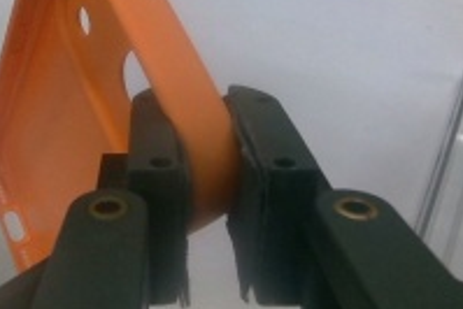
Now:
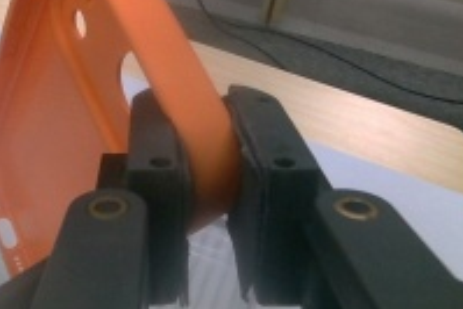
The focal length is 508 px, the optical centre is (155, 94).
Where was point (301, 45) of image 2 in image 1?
out of view
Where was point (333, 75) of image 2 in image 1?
out of view
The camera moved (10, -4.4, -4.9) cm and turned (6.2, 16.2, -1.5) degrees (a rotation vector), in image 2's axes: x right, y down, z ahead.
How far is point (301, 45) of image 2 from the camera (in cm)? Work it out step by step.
Match in image 1: out of view, so can't triangulate
Estimated depth ≈ 169.6 cm
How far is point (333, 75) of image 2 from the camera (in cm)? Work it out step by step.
Match in image 1: out of view, so can't triangulate
Estimated depth ≈ 159.9 cm
